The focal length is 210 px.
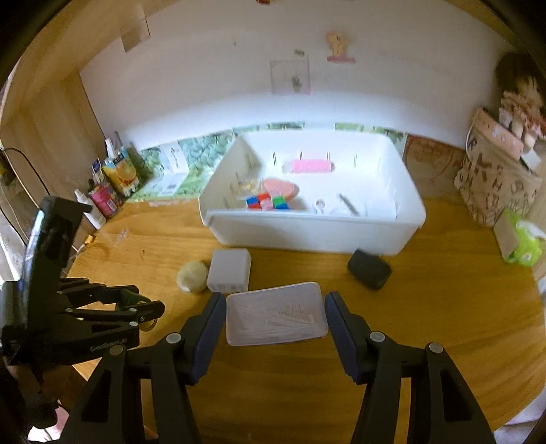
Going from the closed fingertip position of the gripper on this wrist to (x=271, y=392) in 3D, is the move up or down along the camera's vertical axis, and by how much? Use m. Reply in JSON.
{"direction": "down", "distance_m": 0.137}

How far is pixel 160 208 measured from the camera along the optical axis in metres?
0.433

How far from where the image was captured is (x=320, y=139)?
1.267ft

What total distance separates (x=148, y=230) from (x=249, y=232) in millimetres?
261

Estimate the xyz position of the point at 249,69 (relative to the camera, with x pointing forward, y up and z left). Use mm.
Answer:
(291, 316, 48)

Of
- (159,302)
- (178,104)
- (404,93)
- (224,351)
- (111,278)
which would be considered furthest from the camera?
(178,104)

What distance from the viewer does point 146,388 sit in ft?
0.650

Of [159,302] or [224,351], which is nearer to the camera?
[159,302]

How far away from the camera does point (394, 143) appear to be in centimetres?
35.3

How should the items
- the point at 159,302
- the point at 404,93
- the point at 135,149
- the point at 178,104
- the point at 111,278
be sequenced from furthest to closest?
the point at 135,149
the point at 178,104
the point at 111,278
the point at 404,93
the point at 159,302

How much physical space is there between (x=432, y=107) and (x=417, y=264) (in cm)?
31.2

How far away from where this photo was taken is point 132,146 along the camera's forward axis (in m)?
0.451

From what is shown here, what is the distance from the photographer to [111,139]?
16.43 inches

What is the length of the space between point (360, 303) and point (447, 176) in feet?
1.341

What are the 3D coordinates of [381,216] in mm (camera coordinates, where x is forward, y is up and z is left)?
(322, 41, -176)

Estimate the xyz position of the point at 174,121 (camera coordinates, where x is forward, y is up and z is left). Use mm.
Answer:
(390, 278, 237)

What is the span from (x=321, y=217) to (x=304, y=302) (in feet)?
0.495

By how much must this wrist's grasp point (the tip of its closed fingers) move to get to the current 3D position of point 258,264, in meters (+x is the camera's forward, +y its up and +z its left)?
(0.179, 0.002, 0.026)

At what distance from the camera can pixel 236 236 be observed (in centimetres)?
30.5

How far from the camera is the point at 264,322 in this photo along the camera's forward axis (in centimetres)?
10.3

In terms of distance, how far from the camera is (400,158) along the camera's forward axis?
0.287 metres

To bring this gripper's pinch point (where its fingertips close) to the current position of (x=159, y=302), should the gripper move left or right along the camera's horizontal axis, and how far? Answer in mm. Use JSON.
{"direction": "left", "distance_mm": 121}

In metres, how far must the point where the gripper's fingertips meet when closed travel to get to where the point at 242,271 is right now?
0.148

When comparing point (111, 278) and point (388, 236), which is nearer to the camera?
point (388, 236)

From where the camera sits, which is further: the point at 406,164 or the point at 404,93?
the point at 406,164

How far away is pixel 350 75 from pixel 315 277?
1.157ft

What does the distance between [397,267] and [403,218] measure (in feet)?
0.254
